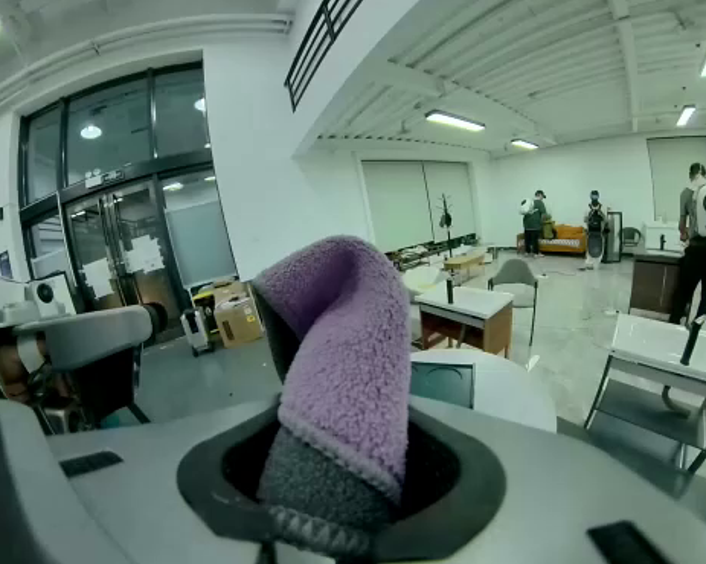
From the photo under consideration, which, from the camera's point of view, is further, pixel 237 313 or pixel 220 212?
pixel 220 212

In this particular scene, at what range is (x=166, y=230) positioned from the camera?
2807mm

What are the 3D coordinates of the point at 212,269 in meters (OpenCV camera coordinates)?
(-2.143, -0.195, 3.178)

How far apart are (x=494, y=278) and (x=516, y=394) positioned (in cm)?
220.0

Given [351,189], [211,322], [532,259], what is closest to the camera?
[211,322]

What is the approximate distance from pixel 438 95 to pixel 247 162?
2.682 metres

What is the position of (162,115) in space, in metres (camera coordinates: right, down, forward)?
(-2.941, -2.604, 2.446)

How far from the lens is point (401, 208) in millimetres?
4530

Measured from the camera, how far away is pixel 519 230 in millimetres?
4898

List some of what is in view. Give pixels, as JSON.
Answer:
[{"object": "cloth", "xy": [346, 330]}]

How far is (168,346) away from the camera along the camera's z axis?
2.722m

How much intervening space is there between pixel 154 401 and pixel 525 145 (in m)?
6.791

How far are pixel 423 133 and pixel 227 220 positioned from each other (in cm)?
372.1

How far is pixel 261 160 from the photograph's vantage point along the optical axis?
3.057m

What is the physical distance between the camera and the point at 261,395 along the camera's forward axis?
5.289 feet

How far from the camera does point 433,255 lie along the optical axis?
4.827m

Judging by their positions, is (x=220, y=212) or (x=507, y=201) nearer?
(x=220, y=212)

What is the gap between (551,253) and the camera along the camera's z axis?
14.617ft
